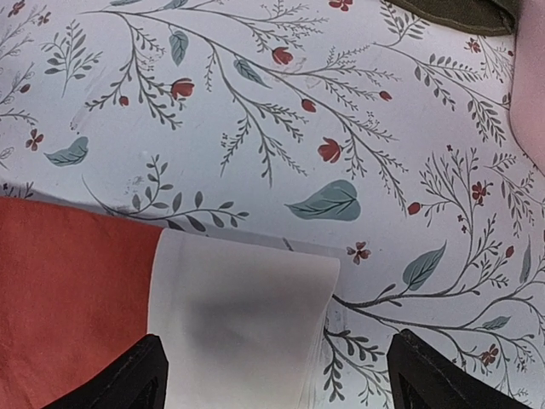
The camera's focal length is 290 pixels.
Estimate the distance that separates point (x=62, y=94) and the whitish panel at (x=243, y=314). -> 5.8 inches
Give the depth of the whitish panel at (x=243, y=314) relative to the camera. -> Its depth is about 4.7 inches.
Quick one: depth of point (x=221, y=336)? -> Maybe 4.6 inches.
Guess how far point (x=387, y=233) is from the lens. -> 5.2 inches.
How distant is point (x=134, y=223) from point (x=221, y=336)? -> That's roughly 2.4 inches.
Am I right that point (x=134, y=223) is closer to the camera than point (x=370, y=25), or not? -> yes
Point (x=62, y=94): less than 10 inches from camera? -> yes
